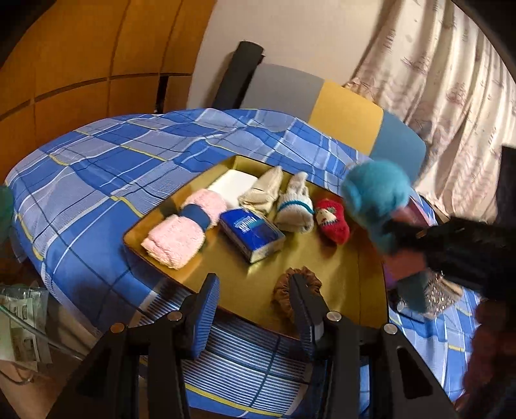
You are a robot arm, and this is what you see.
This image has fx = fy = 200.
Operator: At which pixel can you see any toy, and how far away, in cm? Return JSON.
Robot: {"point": [375, 199], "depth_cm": 13.4}
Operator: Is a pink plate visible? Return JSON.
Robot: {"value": false}
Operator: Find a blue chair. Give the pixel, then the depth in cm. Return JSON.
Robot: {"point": null, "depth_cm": null}
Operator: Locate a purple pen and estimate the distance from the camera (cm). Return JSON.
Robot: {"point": null, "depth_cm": null}
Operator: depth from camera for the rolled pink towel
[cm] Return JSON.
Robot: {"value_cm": 19.2}
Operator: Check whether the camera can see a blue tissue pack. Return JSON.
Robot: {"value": true}
